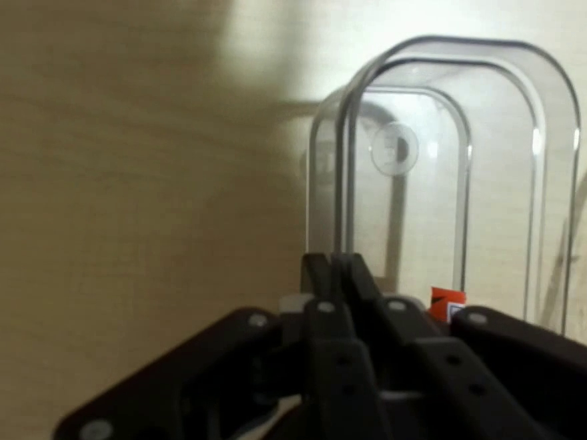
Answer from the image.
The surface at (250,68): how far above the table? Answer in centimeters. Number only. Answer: 0.0
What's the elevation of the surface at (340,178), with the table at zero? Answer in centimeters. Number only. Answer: 9.5
